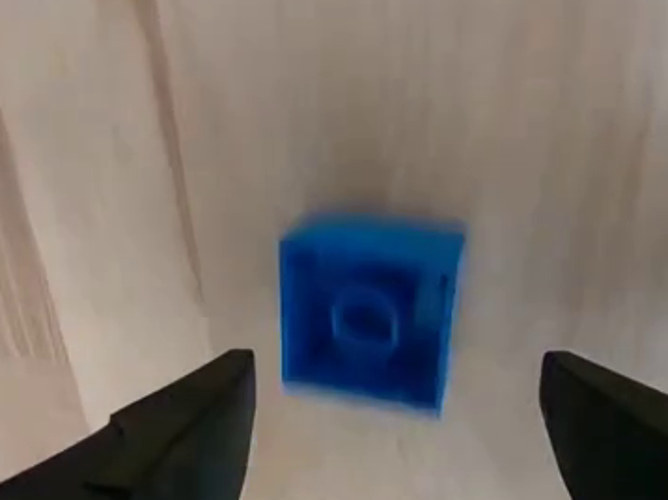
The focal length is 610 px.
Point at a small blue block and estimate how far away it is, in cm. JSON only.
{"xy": [370, 267], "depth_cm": 11.2}
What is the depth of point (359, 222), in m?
0.121
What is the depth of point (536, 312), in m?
0.119
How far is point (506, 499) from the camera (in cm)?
14.1
